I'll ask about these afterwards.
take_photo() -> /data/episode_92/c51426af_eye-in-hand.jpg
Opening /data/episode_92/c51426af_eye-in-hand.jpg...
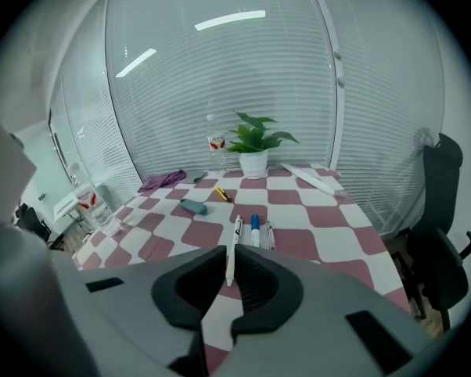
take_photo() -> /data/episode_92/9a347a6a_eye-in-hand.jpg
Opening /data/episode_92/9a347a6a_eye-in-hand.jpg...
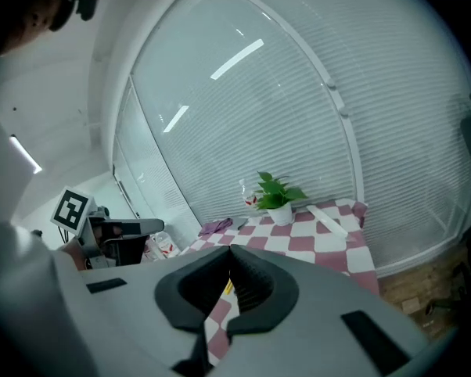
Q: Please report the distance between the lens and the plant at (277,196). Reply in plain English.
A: Around 44.3 centimeters.
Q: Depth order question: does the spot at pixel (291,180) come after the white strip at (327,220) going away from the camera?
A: Yep
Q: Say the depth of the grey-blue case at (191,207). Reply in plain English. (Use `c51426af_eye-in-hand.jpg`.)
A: The camera is 29.3 centimeters from the grey-blue case at (191,207).
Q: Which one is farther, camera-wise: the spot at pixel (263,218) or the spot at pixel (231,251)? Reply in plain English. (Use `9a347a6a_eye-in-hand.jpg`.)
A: The spot at pixel (263,218).
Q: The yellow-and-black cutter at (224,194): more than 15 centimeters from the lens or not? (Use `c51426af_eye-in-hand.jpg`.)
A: Yep
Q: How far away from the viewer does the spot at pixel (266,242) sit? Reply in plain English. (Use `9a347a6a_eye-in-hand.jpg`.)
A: It's about 42.5 centimeters away.
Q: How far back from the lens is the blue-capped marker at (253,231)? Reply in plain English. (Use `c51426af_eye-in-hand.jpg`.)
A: 21.0 centimeters from the camera.
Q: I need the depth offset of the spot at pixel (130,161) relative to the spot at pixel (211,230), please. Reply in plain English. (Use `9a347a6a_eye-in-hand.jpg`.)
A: Just about 58.6 centimeters.
